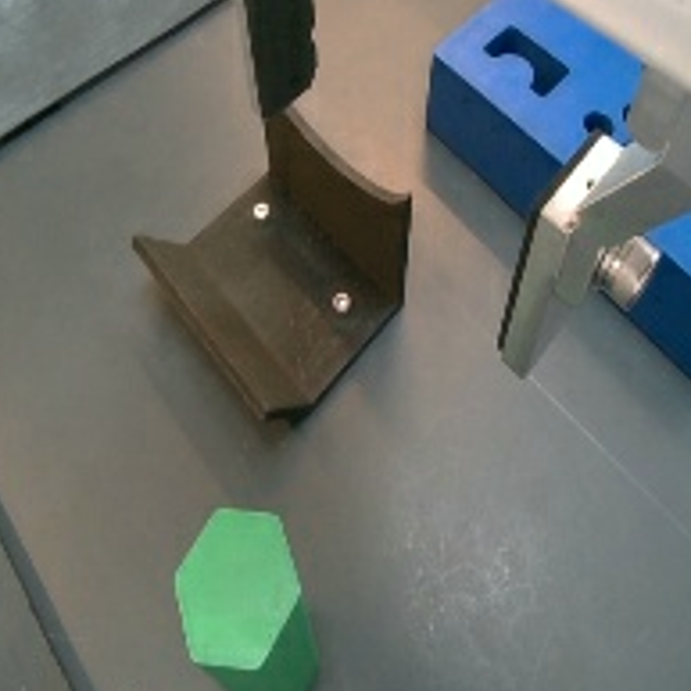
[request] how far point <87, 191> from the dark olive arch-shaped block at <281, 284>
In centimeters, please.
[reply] 15.4 centimeters
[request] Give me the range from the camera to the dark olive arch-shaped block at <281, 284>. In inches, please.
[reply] 13.5 inches
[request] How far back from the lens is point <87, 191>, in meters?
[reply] 0.386 meters
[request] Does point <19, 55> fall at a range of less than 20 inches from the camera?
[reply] Yep
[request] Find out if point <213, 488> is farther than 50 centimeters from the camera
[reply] Nope
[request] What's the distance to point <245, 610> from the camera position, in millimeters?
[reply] 179 millimeters
